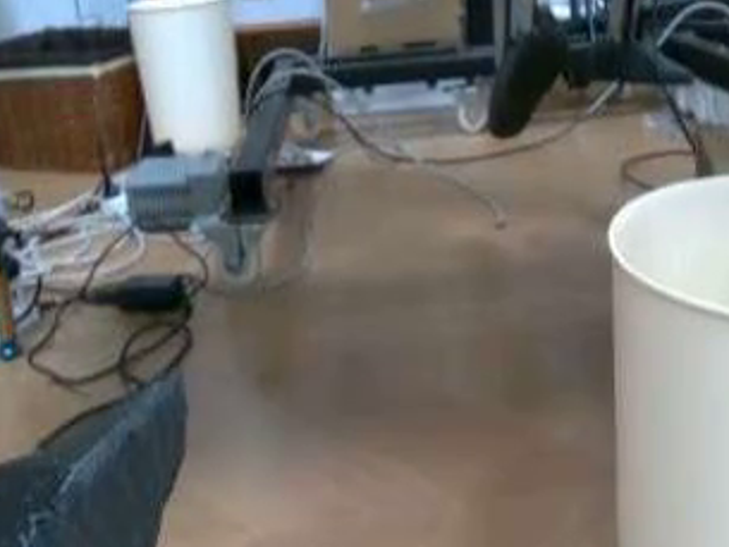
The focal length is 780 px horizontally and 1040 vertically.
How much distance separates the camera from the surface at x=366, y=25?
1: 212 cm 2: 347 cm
1
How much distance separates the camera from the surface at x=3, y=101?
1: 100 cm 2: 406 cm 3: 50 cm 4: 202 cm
4
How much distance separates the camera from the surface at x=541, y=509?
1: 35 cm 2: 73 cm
2
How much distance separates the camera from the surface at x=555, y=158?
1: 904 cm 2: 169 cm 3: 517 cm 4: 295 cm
2
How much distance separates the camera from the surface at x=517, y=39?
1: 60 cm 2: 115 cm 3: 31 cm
2
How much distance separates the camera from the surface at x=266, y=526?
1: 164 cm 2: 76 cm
2
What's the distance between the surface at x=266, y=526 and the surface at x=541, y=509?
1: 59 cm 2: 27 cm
2
